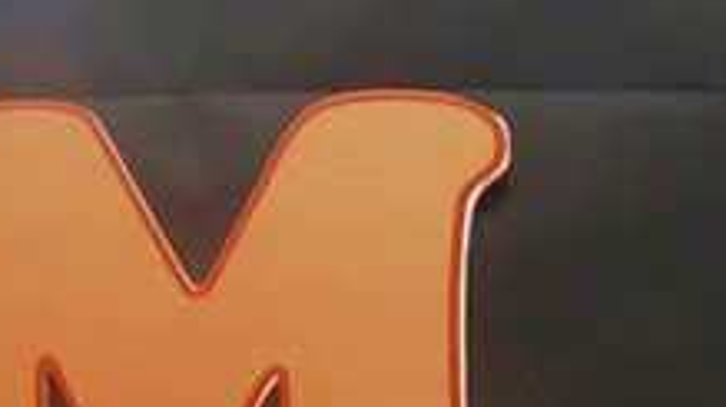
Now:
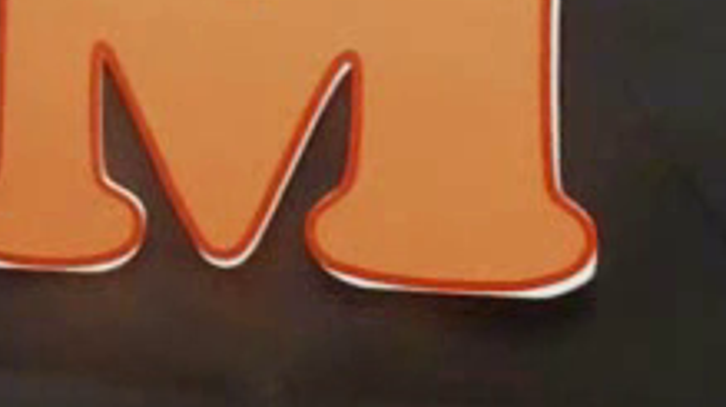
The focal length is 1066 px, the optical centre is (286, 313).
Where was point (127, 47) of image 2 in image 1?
[70, 361]
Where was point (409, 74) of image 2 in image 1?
[332, 386]
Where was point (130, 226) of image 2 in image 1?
out of view
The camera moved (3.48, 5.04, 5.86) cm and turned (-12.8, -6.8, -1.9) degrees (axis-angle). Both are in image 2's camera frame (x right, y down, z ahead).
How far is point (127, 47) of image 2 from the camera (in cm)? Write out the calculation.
Match in image 1: (70, 361)
Lens distortion: too large to triangulate
Depth ≈ 57.9 cm
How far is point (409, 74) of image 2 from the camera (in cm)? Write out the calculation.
Match in image 1: (332, 386)
Lens distortion: too large to triangulate
Depth ≈ 54.1 cm
